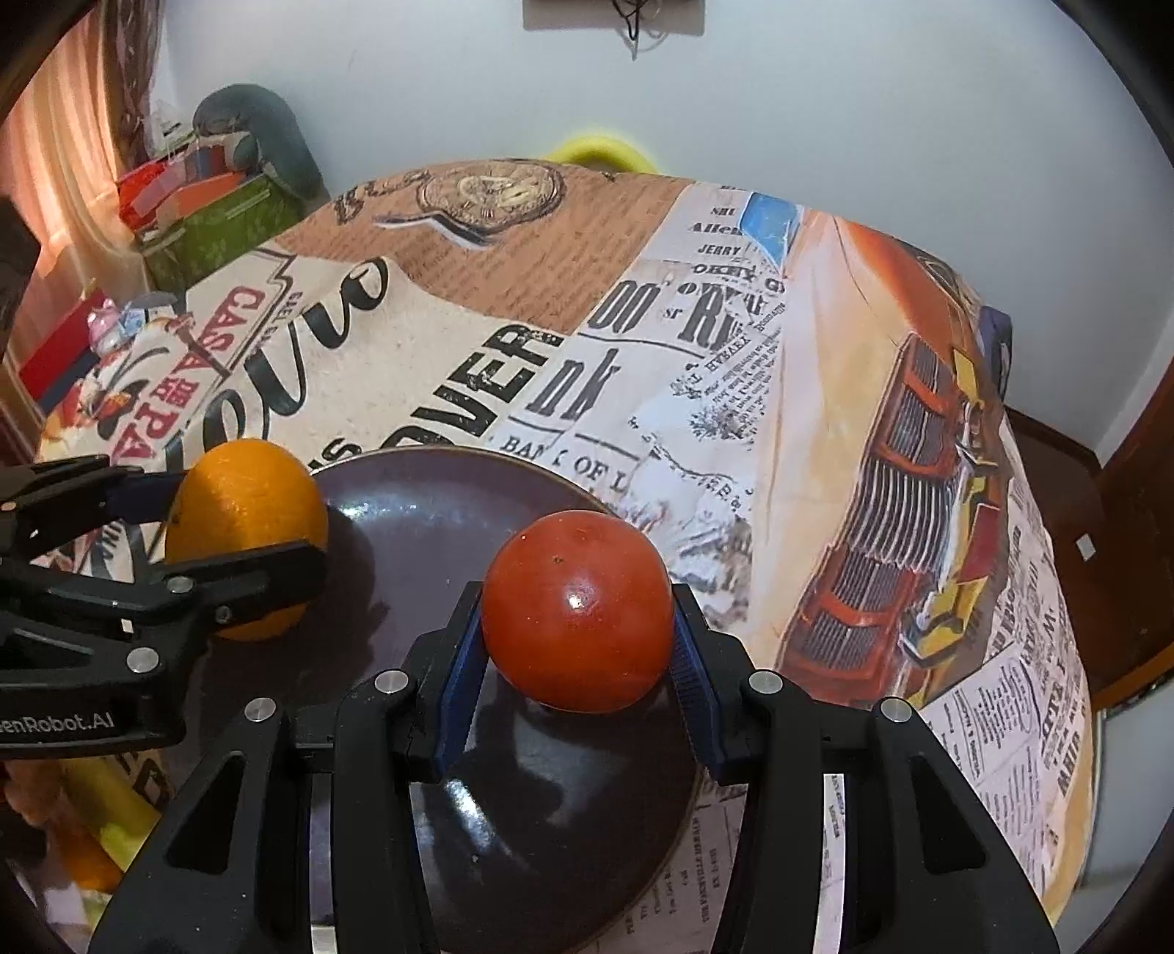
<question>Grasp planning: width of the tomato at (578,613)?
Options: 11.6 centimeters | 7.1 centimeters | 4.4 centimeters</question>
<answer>4.4 centimeters</answer>
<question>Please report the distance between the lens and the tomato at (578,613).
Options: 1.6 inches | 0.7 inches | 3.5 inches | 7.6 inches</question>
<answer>3.5 inches</answer>
